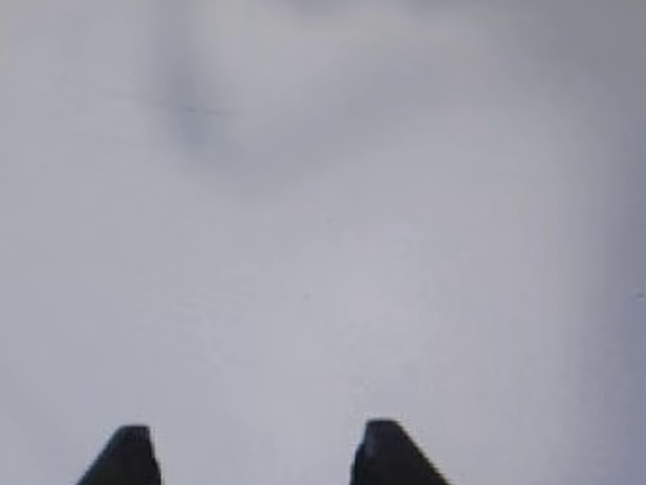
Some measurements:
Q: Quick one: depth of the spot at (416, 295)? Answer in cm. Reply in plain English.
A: It's roughly 28.2 cm from the lens.
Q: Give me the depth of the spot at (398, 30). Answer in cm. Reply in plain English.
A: Its depth is about 26.5 cm.
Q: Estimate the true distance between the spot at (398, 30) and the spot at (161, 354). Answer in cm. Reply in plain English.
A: 12.0 cm
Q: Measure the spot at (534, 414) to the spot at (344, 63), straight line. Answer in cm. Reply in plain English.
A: It comes to 11.8 cm.
